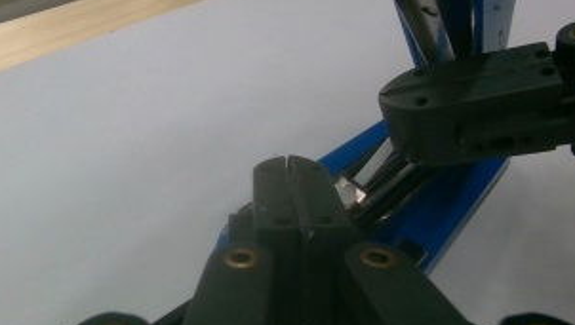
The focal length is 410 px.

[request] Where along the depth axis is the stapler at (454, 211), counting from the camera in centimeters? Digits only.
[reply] 15.2
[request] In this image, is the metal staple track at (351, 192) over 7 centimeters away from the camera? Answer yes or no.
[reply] yes
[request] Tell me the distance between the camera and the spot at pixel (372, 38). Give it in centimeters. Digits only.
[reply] 26.3
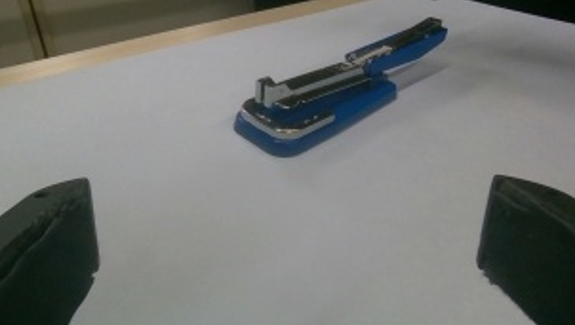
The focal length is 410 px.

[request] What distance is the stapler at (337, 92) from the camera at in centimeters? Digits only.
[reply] 30.1
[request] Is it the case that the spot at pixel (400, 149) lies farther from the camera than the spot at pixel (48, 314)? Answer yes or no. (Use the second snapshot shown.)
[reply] yes
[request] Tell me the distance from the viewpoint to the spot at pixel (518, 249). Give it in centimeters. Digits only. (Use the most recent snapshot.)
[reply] 8.4
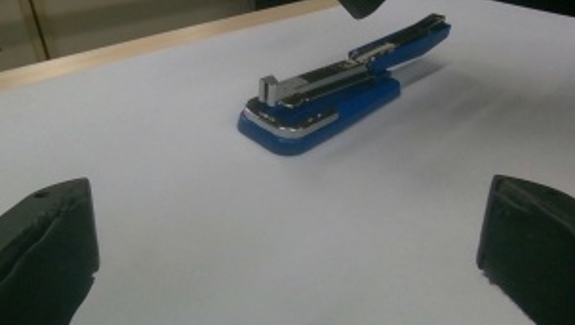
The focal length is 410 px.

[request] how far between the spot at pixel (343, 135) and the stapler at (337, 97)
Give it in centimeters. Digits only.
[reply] 3.0
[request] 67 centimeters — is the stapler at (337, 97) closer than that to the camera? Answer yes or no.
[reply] yes
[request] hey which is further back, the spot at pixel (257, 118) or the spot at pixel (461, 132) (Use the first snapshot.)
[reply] spot at pixel (257, 118)
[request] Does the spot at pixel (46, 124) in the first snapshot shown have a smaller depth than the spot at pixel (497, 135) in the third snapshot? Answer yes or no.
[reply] yes
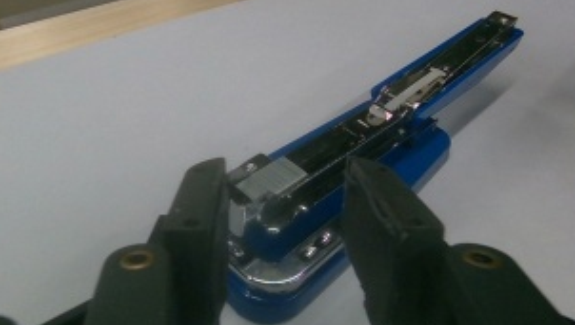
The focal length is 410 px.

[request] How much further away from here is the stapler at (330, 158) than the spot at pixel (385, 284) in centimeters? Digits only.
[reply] 7.7
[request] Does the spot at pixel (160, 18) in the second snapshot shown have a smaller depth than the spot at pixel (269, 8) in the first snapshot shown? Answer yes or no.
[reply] no
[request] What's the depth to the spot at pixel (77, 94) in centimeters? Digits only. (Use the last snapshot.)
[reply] 22.0
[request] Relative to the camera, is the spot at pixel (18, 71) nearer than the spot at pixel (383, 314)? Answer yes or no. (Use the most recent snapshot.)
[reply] no
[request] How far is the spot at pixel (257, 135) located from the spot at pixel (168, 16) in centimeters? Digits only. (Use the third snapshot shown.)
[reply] 146.0
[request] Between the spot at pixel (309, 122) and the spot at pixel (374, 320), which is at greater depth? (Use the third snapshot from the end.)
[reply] spot at pixel (309, 122)
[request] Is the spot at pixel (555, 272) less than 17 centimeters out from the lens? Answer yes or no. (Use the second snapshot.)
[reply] yes
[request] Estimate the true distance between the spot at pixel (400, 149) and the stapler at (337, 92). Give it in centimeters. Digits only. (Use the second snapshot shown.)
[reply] 6.0
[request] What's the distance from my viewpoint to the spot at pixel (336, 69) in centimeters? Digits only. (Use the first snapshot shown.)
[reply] 23.6
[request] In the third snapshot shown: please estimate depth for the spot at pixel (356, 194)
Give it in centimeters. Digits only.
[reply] 24.0
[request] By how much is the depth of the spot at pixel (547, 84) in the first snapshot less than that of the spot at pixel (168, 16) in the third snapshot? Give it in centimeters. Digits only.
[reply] 145.6
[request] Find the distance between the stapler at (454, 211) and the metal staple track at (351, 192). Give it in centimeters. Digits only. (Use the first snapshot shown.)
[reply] 4.8
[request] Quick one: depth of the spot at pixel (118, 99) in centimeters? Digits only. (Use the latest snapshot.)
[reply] 22.0
